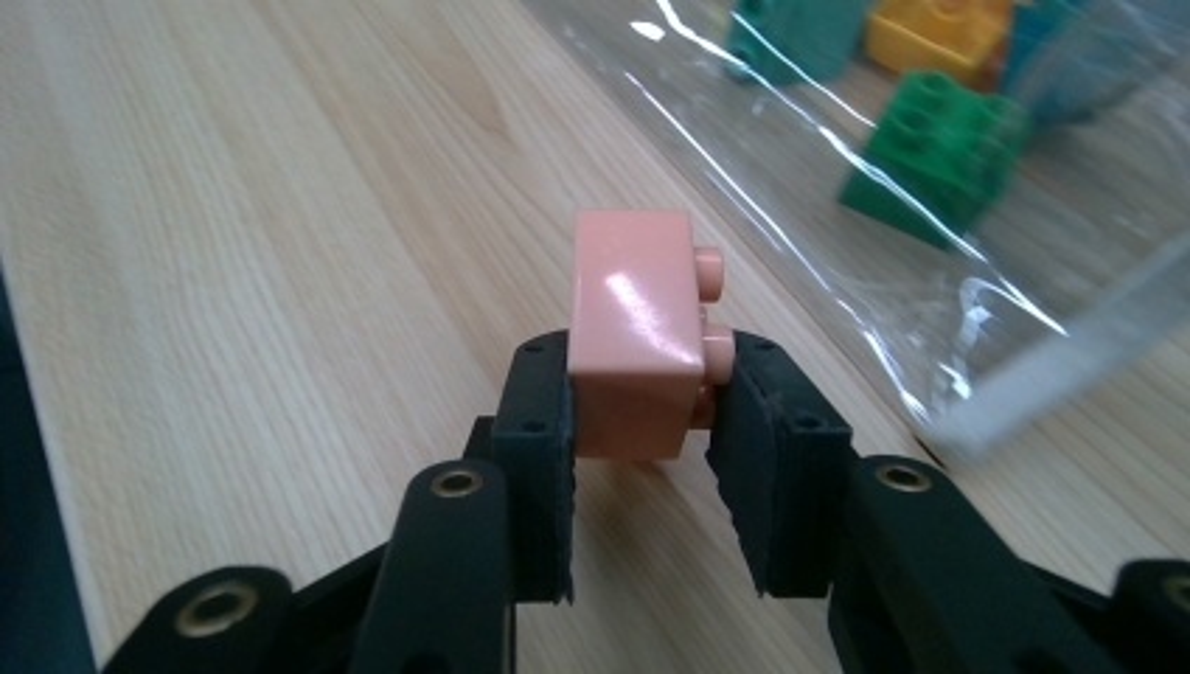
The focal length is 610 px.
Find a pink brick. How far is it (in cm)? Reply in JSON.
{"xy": [635, 327], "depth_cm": 8.5}
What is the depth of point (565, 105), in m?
0.175
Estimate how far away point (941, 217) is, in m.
0.148
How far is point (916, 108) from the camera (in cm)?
14.6
